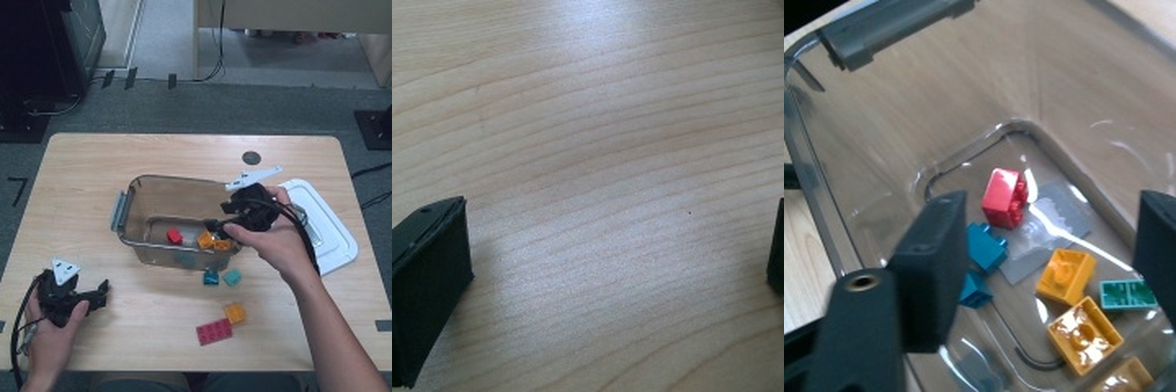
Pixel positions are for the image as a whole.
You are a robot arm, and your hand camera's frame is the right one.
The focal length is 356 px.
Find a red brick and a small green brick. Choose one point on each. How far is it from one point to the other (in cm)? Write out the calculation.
Red brick: pixel (1004, 197), depth ≈ 23.9 cm
Small green brick: pixel (1129, 293), depth ≈ 21.4 cm
Offset across the image ≈ 9.6 cm
Depth offset = 23.9 - 21.4 = 2.5 cm
Total distance = √(offset across the image² + depth offset²) = √(9.6² + 2.5²) = 9.9 cm
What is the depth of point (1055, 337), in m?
0.205
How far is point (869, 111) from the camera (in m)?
0.239
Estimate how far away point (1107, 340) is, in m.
0.207
